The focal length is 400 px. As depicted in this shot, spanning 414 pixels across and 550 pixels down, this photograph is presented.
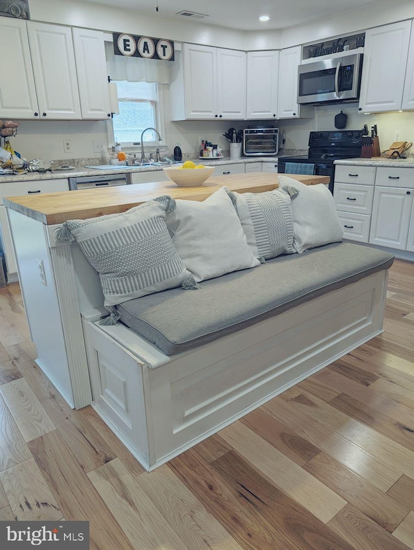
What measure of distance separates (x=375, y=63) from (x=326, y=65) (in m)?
0.56

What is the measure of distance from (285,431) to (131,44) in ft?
13.7

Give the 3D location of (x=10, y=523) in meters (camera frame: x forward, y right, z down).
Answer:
(1.29, -0.64, 0.81)

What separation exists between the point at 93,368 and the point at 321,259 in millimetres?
1312

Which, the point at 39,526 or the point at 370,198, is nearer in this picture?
the point at 39,526

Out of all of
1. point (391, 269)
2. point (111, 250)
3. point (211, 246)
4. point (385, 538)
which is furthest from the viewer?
point (391, 269)

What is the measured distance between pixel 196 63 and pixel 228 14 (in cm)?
61

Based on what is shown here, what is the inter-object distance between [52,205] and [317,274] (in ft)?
4.23

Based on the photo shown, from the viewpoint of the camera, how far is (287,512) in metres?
1.32

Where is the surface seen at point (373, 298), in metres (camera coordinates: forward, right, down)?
(2.38, 0.99, 0.14)

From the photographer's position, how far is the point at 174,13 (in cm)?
427

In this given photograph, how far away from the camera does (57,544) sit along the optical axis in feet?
4.02

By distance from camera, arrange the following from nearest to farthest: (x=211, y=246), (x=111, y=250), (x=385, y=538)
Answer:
(x=385, y=538), (x=111, y=250), (x=211, y=246)

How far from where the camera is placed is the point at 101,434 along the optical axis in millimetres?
1698

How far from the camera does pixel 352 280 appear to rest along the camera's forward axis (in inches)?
82.4

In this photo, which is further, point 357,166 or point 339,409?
point 357,166

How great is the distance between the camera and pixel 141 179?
408cm

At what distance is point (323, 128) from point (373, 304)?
347 cm

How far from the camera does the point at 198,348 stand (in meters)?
1.52

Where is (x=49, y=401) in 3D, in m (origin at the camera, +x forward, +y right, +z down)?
(1.93, -0.76, 0.62)

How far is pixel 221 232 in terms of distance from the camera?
6.27 ft

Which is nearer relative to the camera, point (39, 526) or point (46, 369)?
point (39, 526)

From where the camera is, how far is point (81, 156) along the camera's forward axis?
14.5 ft
